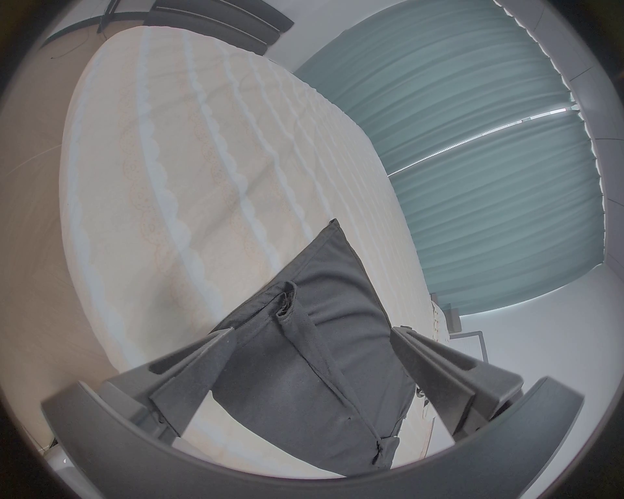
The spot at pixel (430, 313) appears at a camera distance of 1.080 m.
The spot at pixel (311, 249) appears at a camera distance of 0.226 m.
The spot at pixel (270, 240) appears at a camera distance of 0.184 m.
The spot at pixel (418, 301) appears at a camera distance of 0.751 m.
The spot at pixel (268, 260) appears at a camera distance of 0.175 m.
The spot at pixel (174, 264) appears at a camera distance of 0.106 m.
